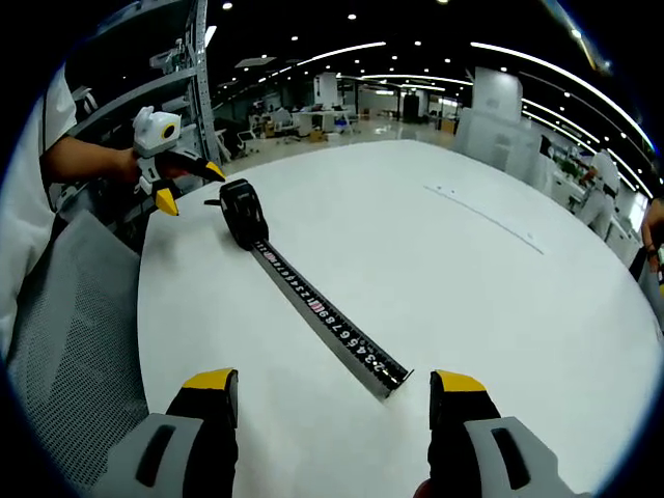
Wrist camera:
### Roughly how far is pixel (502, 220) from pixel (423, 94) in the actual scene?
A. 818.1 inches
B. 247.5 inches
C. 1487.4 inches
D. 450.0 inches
B

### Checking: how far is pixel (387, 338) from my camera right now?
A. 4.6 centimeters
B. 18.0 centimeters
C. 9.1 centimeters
B

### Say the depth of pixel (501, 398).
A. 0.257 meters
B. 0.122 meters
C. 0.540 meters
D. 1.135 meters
B

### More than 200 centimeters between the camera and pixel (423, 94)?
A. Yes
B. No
A

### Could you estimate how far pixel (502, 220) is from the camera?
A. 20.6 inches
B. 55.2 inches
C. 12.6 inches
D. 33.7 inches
C

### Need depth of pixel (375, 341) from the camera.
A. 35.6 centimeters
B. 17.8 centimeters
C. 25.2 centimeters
B

